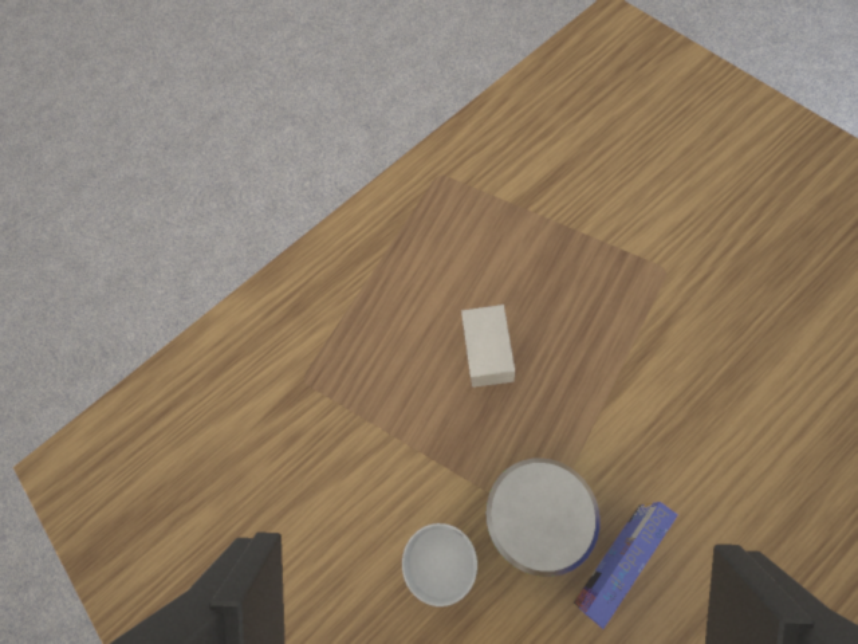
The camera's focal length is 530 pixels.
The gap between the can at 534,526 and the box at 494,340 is 7.1 centimeters.
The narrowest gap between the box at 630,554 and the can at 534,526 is 1.4 centimeters.
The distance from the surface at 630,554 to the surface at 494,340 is 18.9 centimeters.
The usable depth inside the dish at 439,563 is 1.7 centimeters.
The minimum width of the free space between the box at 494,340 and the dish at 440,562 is 11.8 centimeters.
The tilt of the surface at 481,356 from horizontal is 0 degrees.
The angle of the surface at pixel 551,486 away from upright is 90 degrees.
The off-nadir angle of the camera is 22 degrees.
